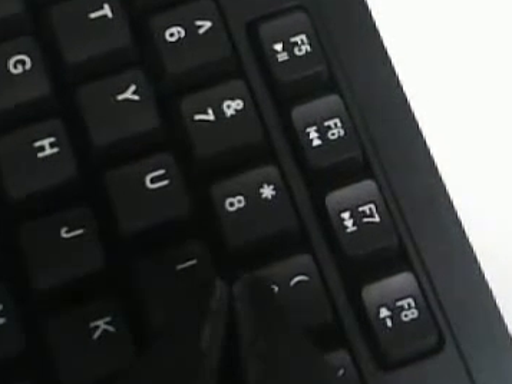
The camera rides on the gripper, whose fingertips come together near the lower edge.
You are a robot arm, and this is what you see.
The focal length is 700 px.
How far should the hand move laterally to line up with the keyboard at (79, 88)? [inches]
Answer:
1.2 inches to the left
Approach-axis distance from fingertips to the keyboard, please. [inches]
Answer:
1.6 inches
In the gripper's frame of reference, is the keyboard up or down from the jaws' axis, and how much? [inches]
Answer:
1.5 inches up
